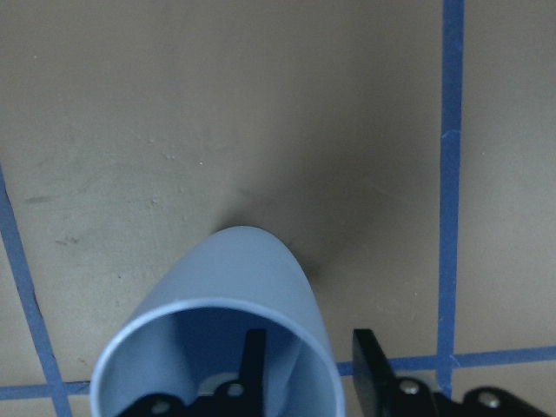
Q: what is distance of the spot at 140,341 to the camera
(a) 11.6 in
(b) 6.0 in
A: (b) 6.0 in
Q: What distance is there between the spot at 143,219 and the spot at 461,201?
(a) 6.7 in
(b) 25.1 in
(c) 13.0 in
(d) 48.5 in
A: (a) 6.7 in
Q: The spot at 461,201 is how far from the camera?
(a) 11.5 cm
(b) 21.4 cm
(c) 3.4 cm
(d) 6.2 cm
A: (b) 21.4 cm
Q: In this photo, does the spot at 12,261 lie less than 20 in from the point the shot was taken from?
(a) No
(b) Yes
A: (b) Yes
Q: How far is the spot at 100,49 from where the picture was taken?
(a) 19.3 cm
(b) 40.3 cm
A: (a) 19.3 cm
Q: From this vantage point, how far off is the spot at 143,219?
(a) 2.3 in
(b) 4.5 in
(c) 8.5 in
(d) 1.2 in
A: (c) 8.5 in
